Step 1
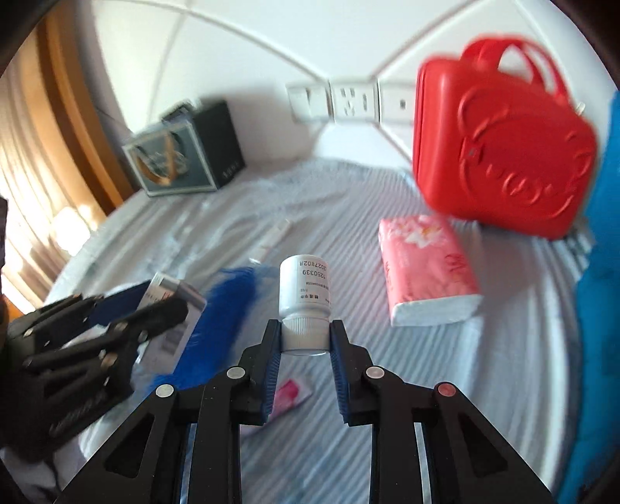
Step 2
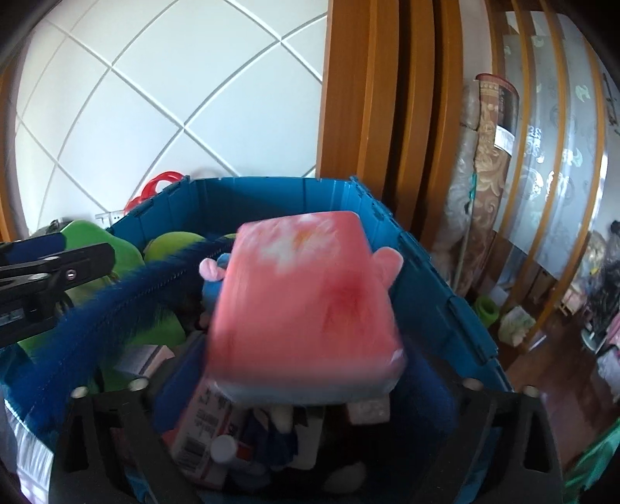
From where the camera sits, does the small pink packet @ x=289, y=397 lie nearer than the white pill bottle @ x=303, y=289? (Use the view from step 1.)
No.
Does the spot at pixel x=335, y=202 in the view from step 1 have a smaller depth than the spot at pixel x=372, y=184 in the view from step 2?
Yes.
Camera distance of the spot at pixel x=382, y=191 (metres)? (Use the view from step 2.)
Approx. 0.701 meters.
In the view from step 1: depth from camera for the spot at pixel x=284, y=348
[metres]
Approx. 0.108 meters.
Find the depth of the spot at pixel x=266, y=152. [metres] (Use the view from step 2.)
Approx. 0.710 meters.
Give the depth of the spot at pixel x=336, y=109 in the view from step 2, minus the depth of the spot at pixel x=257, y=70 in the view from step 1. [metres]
0.234 meters.
